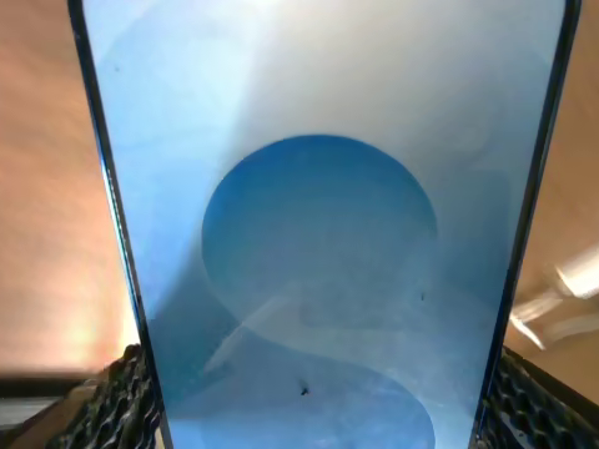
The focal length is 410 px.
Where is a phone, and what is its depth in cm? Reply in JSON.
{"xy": [325, 126], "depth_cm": 6.9}
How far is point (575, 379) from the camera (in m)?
0.807
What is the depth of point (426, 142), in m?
0.070
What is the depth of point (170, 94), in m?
0.067
